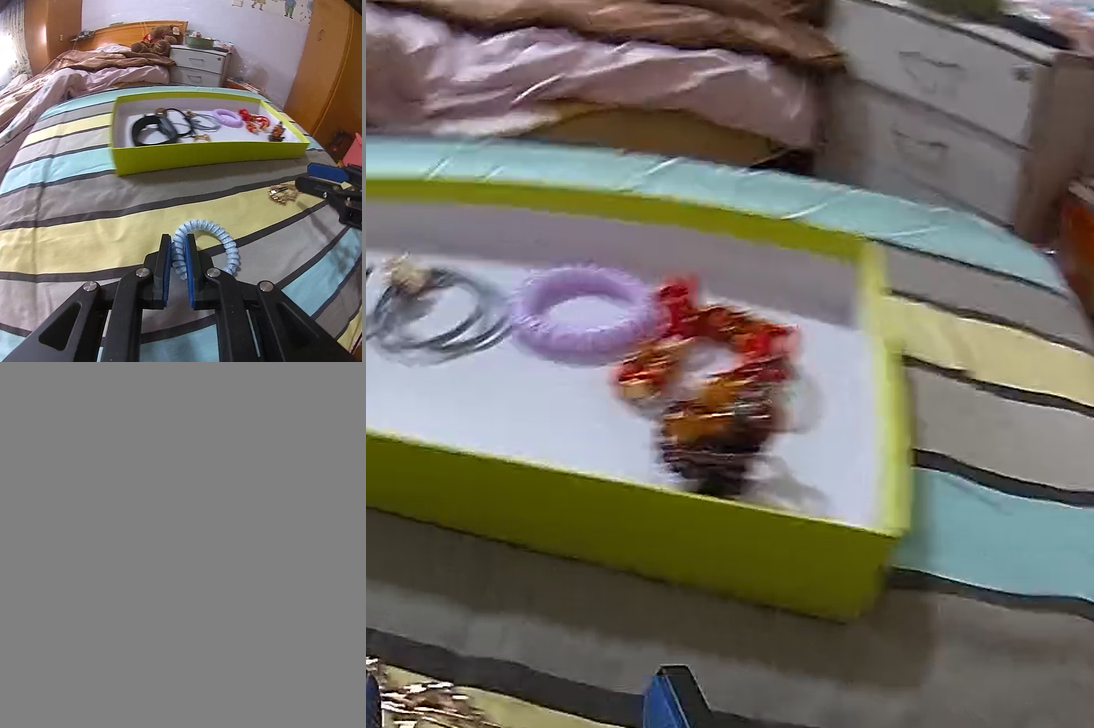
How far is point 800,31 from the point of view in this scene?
3.812 feet

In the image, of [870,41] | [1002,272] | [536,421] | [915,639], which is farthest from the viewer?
[870,41]

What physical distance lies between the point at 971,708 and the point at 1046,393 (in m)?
0.15

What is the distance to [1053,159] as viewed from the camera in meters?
1.14

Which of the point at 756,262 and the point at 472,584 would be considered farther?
the point at 756,262

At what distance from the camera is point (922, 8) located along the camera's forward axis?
3.410 feet

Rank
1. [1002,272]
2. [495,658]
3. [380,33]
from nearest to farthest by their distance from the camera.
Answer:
[495,658] → [1002,272] → [380,33]

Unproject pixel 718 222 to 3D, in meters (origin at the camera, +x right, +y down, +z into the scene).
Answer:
(-0.002, -0.055, 0.276)

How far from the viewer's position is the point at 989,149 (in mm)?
1070

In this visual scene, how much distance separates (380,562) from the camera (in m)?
0.16

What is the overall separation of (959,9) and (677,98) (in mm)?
499

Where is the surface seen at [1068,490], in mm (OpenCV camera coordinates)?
(120, 35, 226)

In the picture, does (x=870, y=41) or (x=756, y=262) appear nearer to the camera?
(x=756, y=262)

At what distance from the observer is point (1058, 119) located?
3.516 ft

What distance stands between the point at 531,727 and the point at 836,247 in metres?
0.20

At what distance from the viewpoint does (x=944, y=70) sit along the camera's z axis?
1054 mm

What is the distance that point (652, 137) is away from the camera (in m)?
1.02

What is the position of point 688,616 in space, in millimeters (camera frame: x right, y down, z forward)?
(-8, 59, 161)

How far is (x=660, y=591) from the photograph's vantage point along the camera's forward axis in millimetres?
165

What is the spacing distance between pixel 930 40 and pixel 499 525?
3.669 feet

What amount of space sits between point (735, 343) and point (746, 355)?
0.02 metres

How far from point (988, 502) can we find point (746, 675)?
10.4 centimetres

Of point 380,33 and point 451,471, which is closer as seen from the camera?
point 451,471
